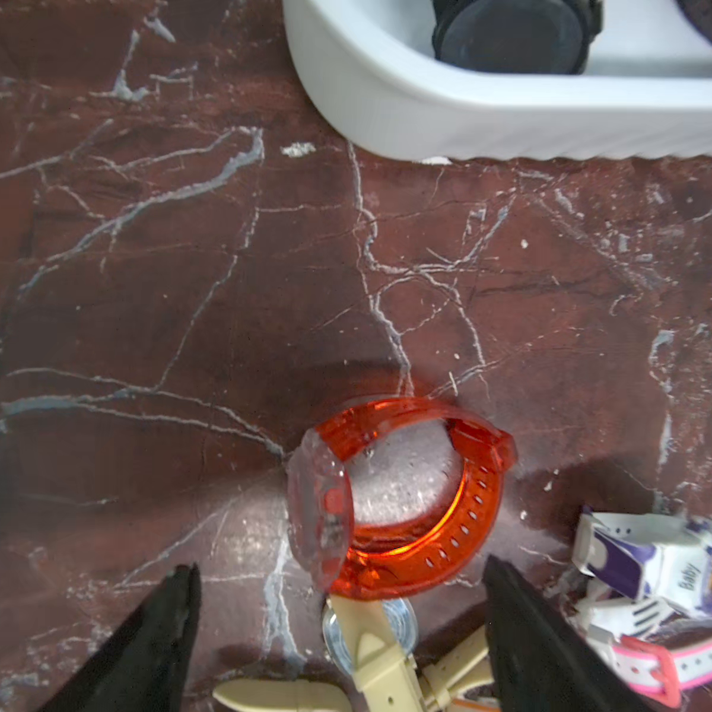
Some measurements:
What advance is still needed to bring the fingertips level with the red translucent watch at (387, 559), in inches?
1.5 in
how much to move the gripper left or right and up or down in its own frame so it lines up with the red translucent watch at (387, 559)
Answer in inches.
right: 0.7 in, down: 1.7 in
